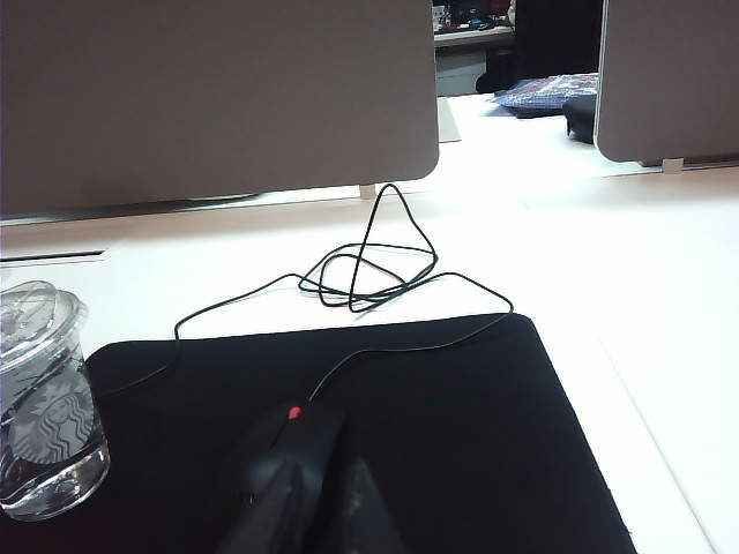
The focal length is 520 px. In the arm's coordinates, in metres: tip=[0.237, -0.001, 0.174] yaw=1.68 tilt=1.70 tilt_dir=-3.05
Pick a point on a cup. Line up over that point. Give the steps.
Cup: pixel (54, 461)
Spot straight below the gripper: below the picture
Gap right in the picture ≈ -0.176 m
Gap up in the picture ≈ 0.139 m
Picture right, in the arm's axes = (cos(yaw), sin(yaw)) = (cos(1.68), sin(1.68)) = (-0.109, 0.994)
Picture up, in the arm's axes = (-sin(yaw), cos(yaw)) = (-0.994, -0.109)
Move = gap right * picture right + gap up * picture up = -0.176 * (-0.109, 0.994) + 0.139 * (-0.994, -0.109) = (-0.119, -0.190) m
New position = tip + move = (0.237, -0.001) + (-0.119, -0.190) = (0.118, -0.191) m
Distance to move = sqrt((-0.119)^2 + (-0.190)^2) = 0.224 m
Lined up to begin with (within 0.02 m)? 0.224 >= 0.02, so no
